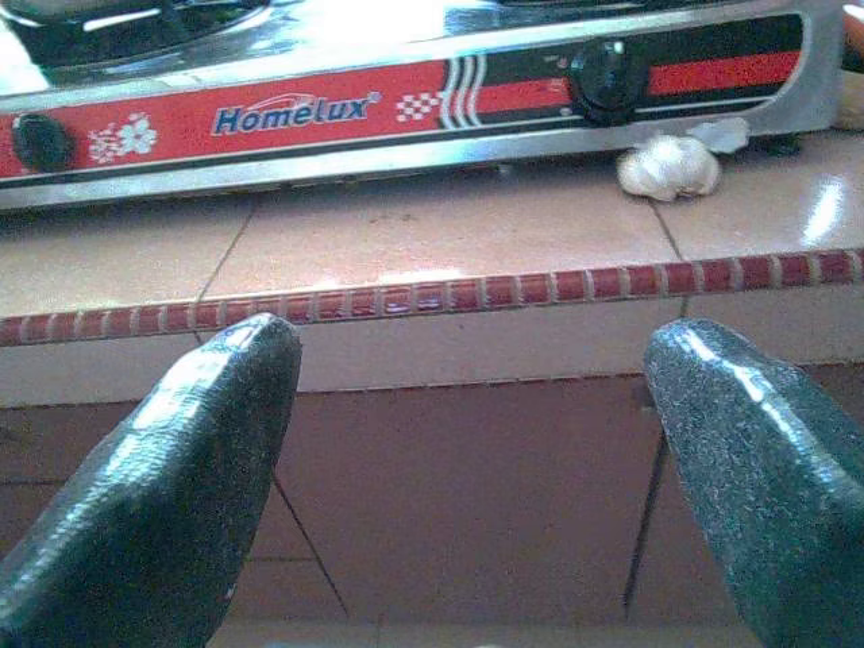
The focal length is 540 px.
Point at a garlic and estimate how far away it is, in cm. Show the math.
Location: (668, 165)
Opposite edges: (662, 137), (673, 199)
Apparent size = √((673 - 662)² + (199 - 137)²) = 63 px
Real size ≈ 3.8 cm
Distance = focal length × real size / apparent size = 540 × 3.8 / 63 = 32.6 cm
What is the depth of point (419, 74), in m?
0.345
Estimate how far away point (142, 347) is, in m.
0.334
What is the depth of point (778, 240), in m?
0.284
